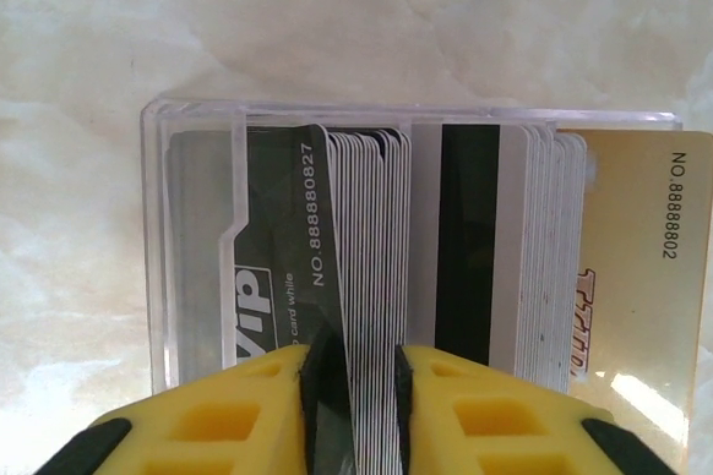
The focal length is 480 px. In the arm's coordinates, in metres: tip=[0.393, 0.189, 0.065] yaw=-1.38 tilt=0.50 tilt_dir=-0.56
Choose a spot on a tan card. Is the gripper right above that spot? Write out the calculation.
Tan card: at (651, 184)
Going straight down, the gripper lands at: (352, 361)
Offset right in the picture ≈ 0.080 m
Offset up in the picture ≈ 0.033 m
Picture right, in the arm's axes = (cos(yaw), sin(yaw)) = (cos(-1.38), sin(-1.38)) = (0.190, -0.982)
Picture up, in the arm's axes = (-sin(yaw), cos(yaw)) = (0.982, 0.190)
Move = offset right × picture right + offset up × picture up = 0.080 × (0.190, -0.982) + 0.033 × (0.982, 0.190) = (0.048, -0.072) m
Target = tip + move = (0.393, 0.189) + (0.048, -0.072) = (0.441, 0.117) m
Distance to move = √(0.048² + (-0.072)²) = 0.087 m
Lined up (within 0.02 m)? 0.087 ≥ 0.02, so no
